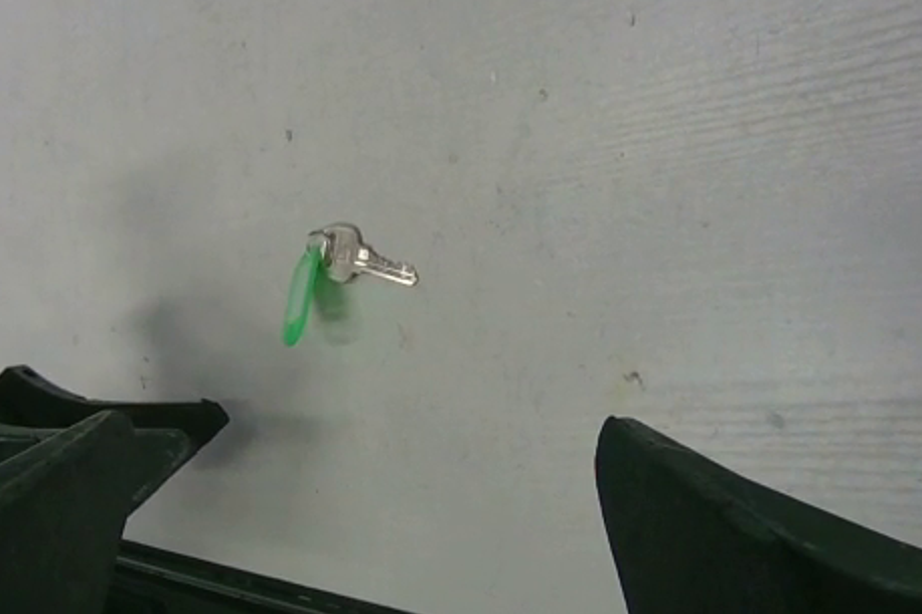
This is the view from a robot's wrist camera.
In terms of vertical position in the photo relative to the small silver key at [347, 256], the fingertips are further down.
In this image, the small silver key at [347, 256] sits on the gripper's left.
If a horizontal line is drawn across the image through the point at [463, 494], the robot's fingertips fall above it.
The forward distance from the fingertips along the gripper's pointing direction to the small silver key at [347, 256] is 165 millimetres.
